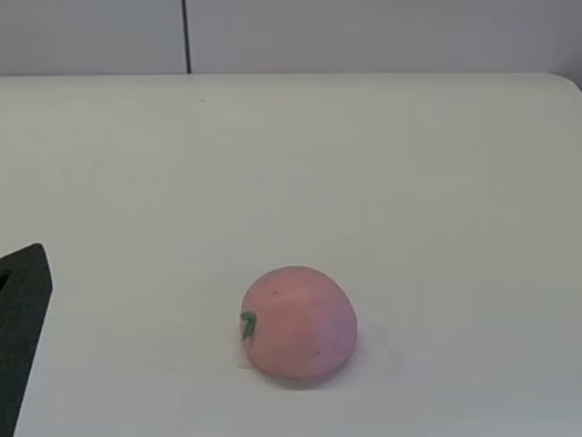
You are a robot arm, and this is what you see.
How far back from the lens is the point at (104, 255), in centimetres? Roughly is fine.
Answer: 47 cm
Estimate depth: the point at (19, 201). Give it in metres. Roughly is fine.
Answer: 0.52 m
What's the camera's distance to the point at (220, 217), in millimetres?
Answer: 504 mm
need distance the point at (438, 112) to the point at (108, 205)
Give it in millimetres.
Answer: 307 mm
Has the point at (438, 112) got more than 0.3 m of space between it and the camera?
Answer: yes
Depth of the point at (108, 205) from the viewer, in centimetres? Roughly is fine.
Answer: 52 cm
